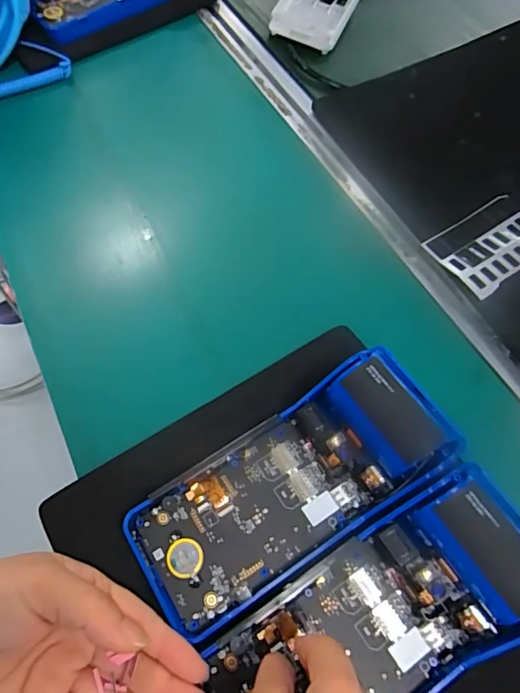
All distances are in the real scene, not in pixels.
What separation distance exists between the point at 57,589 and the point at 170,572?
0.223 ft

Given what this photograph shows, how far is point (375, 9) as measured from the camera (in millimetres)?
593

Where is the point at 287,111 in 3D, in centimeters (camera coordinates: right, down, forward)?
(2.6, -23.7, 47.2)

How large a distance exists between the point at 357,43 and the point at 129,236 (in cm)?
35.6

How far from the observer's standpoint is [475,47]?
49.6 cm

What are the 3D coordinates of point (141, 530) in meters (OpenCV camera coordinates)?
(-0.071, 0.109, 0.271)

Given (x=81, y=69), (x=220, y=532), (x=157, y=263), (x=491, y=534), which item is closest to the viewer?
(x=491, y=534)

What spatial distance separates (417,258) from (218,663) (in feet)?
1.060

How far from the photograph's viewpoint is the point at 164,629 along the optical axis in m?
0.240

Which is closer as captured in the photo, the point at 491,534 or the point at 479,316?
the point at 491,534

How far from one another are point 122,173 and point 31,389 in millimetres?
654

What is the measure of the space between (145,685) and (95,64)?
558 millimetres

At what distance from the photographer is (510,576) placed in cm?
23.7

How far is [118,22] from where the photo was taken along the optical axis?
1.688 ft

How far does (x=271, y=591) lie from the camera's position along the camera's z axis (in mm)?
257

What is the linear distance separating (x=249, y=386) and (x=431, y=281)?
17.8 cm

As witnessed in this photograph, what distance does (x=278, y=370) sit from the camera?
338 millimetres

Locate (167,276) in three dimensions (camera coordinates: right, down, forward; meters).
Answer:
(-0.122, -0.091, 0.596)

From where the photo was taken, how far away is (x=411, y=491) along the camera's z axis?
0.876ft

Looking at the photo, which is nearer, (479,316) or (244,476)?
(244,476)

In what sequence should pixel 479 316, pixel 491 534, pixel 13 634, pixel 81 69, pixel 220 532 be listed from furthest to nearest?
1. pixel 81 69
2. pixel 479 316
3. pixel 220 532
4. pixel 491 534
5. pixel 13 634

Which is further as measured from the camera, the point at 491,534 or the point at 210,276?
the point at 210,276

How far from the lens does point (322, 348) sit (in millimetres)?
348
